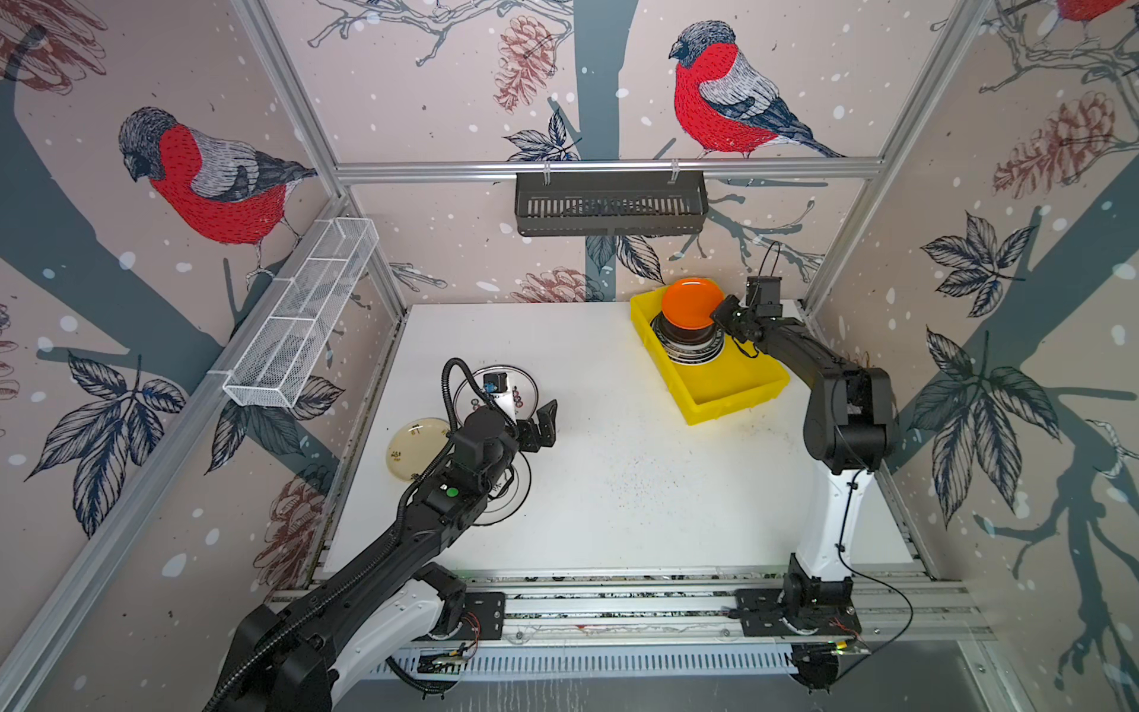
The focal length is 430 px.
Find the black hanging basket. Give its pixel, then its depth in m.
(550, 203), 0.972 m
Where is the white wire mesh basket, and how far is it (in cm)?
(283, 349), 74.3 cm
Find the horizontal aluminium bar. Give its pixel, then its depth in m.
(875, 170), 0.959 m
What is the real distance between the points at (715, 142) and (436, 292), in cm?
83.1
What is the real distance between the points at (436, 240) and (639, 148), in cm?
55.9
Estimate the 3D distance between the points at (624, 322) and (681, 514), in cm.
55.2
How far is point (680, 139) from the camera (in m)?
0.951
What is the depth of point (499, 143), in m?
0.936
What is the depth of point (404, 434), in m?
0.972
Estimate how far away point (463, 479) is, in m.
0.609
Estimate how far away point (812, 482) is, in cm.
63.9
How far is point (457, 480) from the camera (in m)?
0.626
